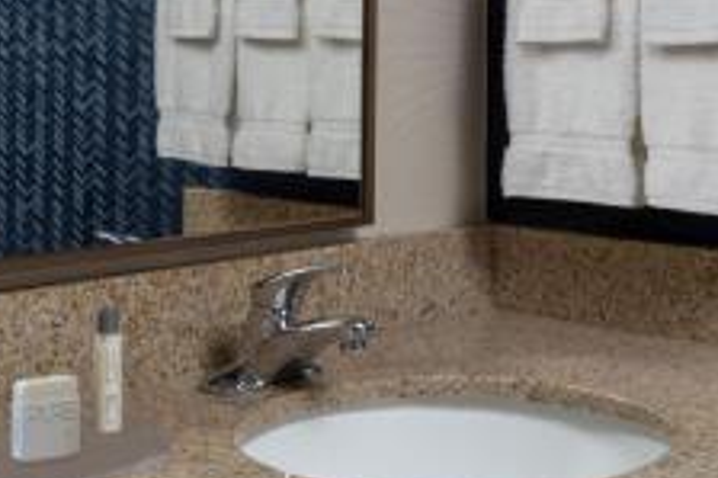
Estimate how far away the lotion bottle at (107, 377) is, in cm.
123.4
